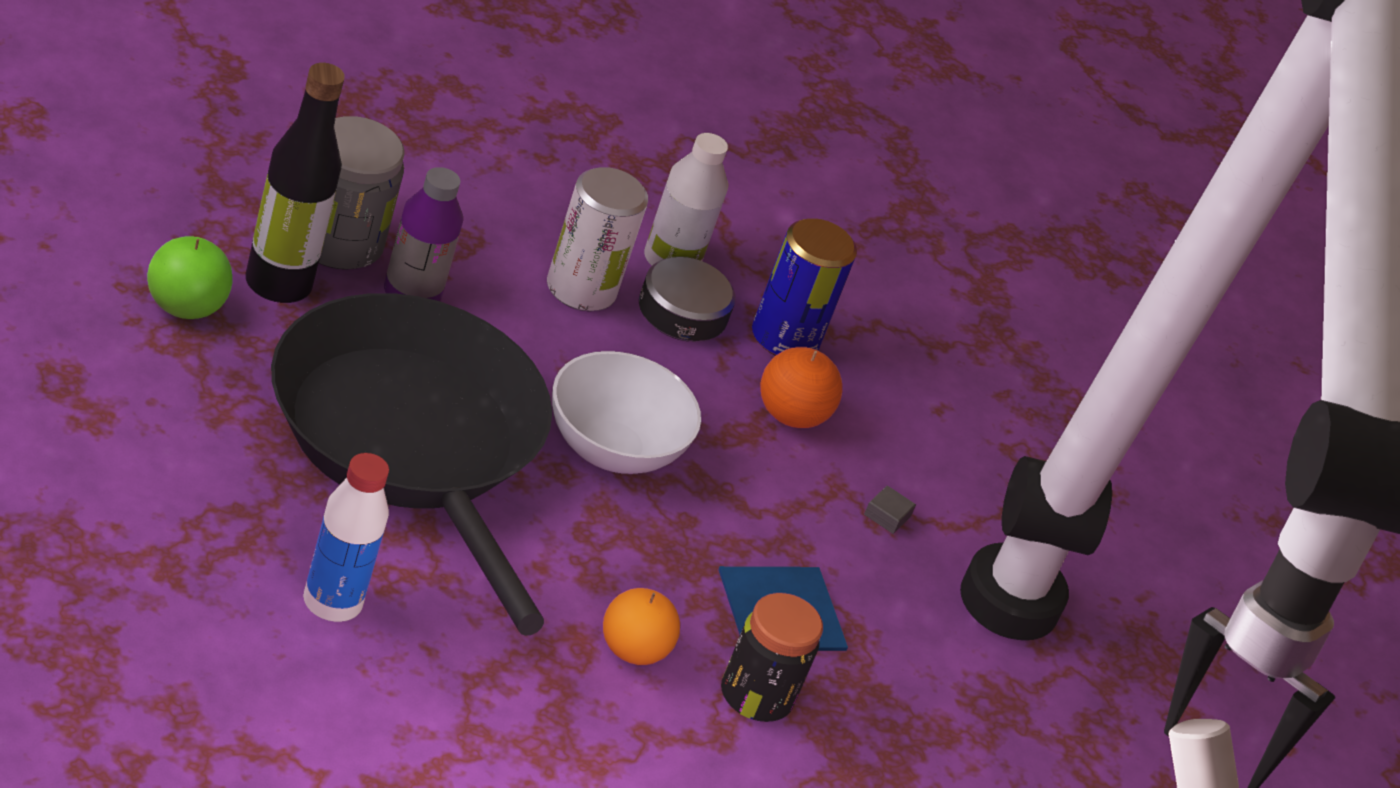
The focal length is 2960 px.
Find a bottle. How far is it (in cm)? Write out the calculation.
Position in the image: (349, 541)
Edges: (321, 529), (379, 545)
Apparent span = sqrt((379 - 321)^2 + (545 - 529)^2) = 60 px
Actual span ≈ 4.6 cm
Distance = focal length * actual span / apparent span = 2960 * 4.6 / 60 = 226.9 cm
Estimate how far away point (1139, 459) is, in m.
2.751
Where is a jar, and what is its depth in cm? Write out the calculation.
Position in the image: (772, 657)
Edges: (748, 717), (797, 597)
Apparent span = sqrt((797 - 748)^2 + (717 - 597)^2) = 130 px
Actual span ≈ 10.6 cm
Distance = focal length * actual span / apparent span = 2960 * 10.6 / 130 = 241.4 cm
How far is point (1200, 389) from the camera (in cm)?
285.4
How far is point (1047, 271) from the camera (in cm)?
292.7
